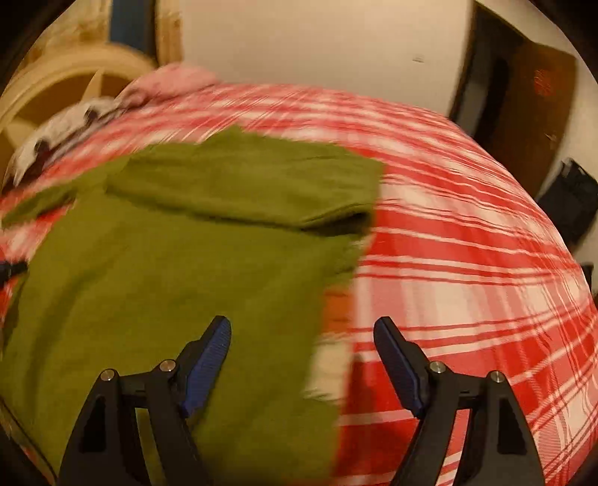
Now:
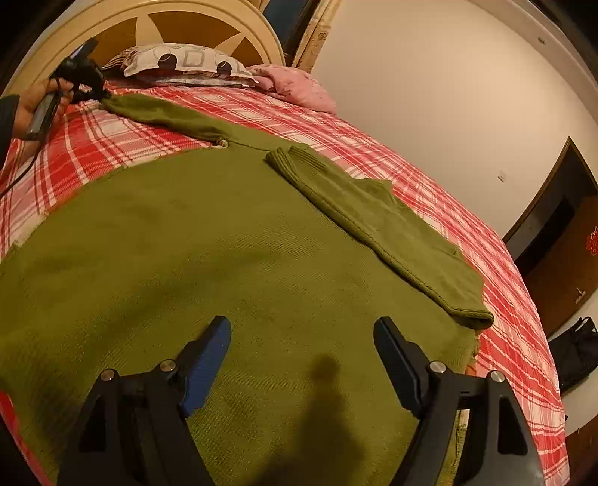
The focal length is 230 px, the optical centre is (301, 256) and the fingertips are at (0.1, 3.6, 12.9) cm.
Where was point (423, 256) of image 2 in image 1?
[266, 181]
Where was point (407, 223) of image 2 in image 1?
[254, 156]
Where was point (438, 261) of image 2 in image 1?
[294, 174]
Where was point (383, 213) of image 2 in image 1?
[216, 163]
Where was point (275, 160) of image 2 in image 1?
[111, 186]
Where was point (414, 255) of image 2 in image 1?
[250, 187]
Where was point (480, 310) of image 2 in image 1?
[345, 207]
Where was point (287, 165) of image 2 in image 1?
[120, 182]
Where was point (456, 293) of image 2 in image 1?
[315, 200]
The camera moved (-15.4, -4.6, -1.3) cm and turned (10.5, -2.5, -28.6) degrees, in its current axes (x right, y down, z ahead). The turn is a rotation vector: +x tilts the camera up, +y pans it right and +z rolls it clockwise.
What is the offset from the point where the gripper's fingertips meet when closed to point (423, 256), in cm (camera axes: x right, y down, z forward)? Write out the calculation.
Match in image 1: (266, 181)
Lens distortion: too large to triangulate
Estimated depth ≈ 26.3 cm
Right of the camera ≈ 15.5 cm
Down from the camera ≈ 0.0 cm
Offset = (right, down, depth) − fingertips = (15.5, 0.0, 26.3) − (0.1, 3.6, 12.9) = (15.4, -3.6, 13.4) cm
Between the fingers? no
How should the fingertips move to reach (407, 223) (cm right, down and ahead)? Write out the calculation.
Match in image 1: (254, 156)
Lens distortion: too large to triangulate
Estimated depth ≈ 31.8 cm
Right of the camera ≈ 16.0 cm
Down from the camera ≈ -5.0 cm
Offset = (right, down, depth) − fingertips = (16.0, -5.0, 31.8) − (0.1, 3.6, 12.9) = (15.9, -8.6, 18.9) cm
Between the fingers? no
